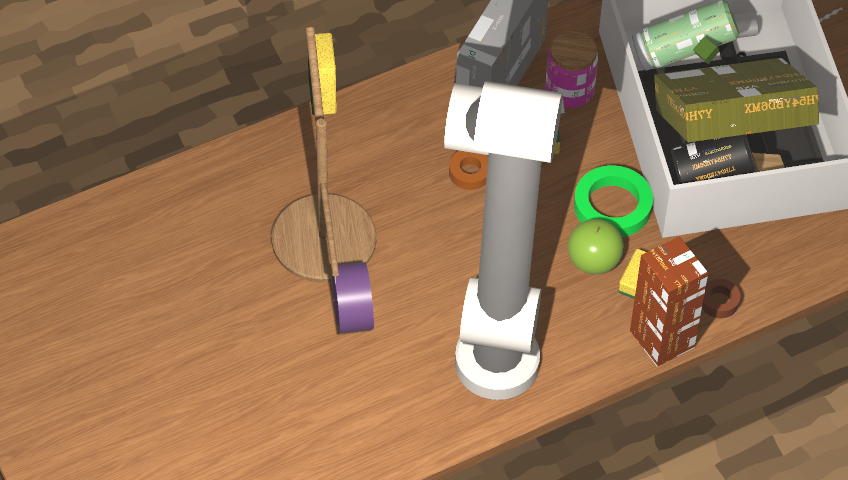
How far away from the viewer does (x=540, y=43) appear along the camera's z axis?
13.334 feet

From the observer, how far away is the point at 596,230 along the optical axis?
3785 millimetres

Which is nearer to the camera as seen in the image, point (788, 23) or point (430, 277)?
point (430, 277)

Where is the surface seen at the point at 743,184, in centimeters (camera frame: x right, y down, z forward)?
(46.2, -8.0, 379.9)

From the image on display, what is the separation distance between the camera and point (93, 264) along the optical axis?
12.554ft

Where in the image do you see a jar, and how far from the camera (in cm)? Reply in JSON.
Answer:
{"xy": [685, 34], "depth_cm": 397.3}

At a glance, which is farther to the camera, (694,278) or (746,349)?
(746,349)

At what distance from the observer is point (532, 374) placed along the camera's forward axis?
12.117 feet

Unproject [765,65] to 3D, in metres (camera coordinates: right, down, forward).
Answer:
(0.510, -0.261, 3.926)

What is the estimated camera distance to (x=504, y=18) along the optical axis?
12.783 ft

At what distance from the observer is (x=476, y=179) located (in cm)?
390.3

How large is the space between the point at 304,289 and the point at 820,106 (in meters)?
0.844

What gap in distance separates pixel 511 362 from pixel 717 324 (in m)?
0.323

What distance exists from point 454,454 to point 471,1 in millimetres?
1826

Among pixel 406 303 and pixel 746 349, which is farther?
pixel 746 349

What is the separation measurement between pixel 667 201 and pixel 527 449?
1.014 metres

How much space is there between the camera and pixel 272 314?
3782 millimetres

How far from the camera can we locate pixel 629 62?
391.0cm
